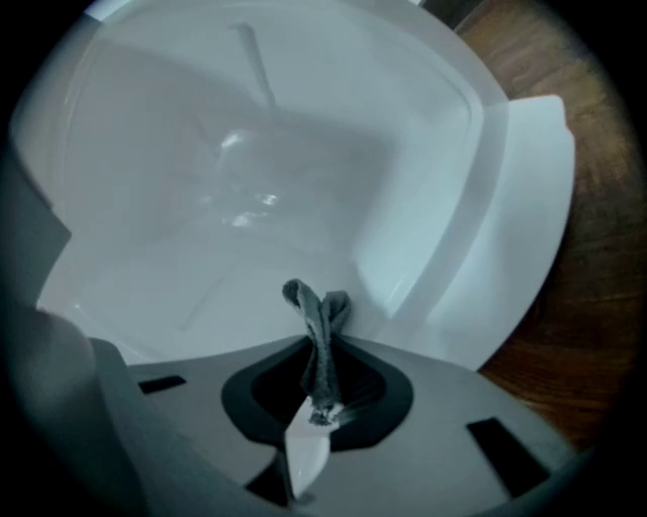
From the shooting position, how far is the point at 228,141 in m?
0.159

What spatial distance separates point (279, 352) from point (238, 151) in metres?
0.238

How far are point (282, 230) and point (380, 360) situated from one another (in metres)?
0.192

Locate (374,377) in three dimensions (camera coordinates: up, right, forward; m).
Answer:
(-0.056, 0.024, 0.060)

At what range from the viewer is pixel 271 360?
0.218 feet

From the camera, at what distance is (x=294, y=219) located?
0.208m

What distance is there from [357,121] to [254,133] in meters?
0.139

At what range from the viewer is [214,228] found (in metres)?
0.200

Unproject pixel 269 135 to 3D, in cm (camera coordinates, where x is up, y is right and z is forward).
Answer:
(16.3, -7.4, 16.5)

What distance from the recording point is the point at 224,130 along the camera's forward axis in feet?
0.494

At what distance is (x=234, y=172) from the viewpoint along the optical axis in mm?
178

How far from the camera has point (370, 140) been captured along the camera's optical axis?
0.172 metres

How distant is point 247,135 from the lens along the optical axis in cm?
16.0

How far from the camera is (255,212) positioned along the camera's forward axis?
20.2 centimetres

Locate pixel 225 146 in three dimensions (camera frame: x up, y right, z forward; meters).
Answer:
(0.154, -0.136, 0.161)

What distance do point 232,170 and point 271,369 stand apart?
23.4cm

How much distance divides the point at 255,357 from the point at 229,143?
248 mm
